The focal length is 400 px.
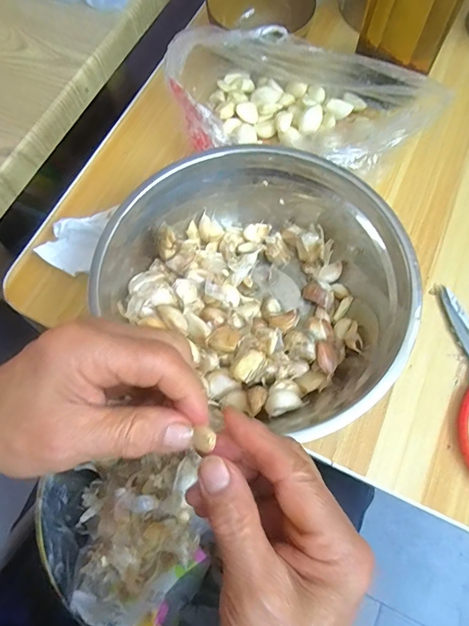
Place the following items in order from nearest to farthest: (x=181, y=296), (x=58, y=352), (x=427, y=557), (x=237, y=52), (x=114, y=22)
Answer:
1. (x=58, y=352)
2. (x=181, y=296)
3. (x=237, y=52)
4. (x=114, y=22)
5. (x=427, y=557)

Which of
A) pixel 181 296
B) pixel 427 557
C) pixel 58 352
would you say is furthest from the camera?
pixel 427 557

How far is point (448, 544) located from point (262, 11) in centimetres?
112.6

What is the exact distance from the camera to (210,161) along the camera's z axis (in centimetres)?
35.9

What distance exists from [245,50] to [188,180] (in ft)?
0.464

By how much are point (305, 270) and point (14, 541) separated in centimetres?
43.7

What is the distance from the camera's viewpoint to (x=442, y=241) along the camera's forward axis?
0.409 meters

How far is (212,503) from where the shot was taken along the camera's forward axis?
0.201 metres

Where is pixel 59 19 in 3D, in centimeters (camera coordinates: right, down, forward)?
(-22.5, -37.7, 51.6)

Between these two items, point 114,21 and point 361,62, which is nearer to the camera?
point 361,62

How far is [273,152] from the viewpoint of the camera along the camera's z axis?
1.172 ft

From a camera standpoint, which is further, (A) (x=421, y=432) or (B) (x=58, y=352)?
(A) (x=421, y=432)

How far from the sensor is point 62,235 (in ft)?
1.350

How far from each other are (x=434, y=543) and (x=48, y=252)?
3.454 feet

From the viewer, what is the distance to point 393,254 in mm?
329

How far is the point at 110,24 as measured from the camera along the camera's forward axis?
0.505m

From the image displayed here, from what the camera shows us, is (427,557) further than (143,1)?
Yes

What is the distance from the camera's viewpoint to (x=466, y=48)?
0.501m

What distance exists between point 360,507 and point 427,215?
373 millimetres

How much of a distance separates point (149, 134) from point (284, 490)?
41.1 cm

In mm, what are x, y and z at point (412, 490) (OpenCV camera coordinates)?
(145, 145, 328)

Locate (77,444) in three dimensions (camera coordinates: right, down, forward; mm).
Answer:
(-75, 63, 191)

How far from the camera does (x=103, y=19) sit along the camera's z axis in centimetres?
50.8
